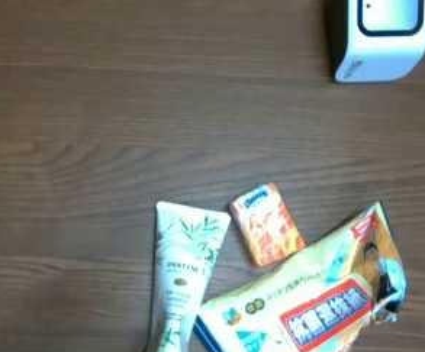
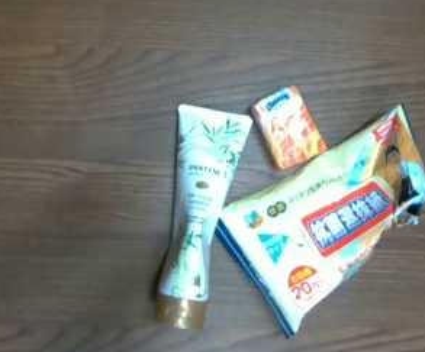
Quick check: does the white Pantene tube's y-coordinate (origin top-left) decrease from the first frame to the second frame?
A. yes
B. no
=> A. yes
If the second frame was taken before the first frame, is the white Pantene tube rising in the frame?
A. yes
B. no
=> B. no
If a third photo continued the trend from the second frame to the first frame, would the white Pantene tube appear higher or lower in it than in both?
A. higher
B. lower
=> B. lower
